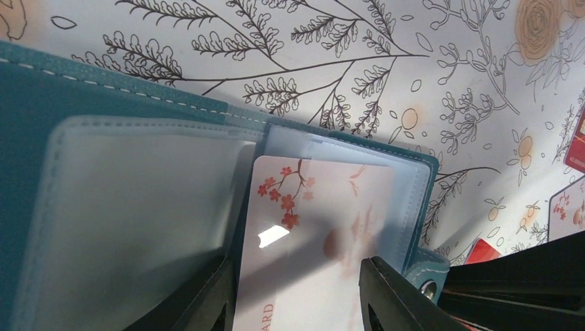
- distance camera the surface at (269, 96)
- 97 millimeters
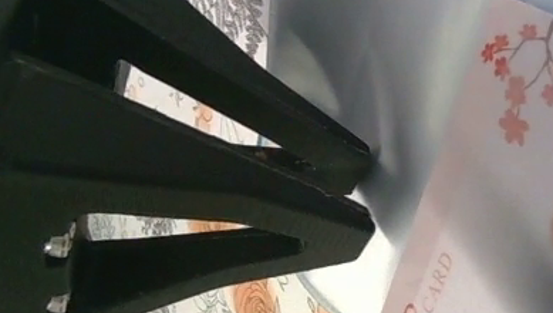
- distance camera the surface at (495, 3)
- 101 millimeters
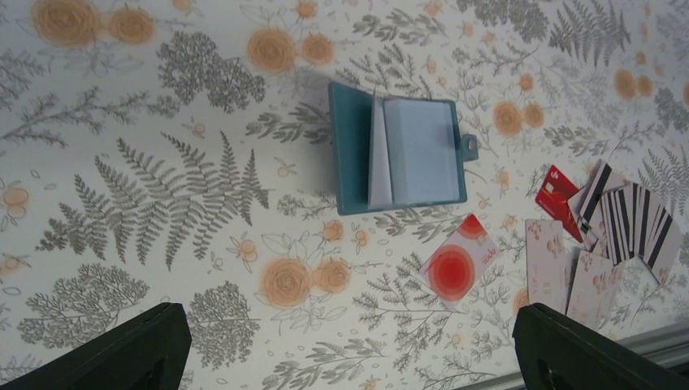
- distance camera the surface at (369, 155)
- 287 millimeters
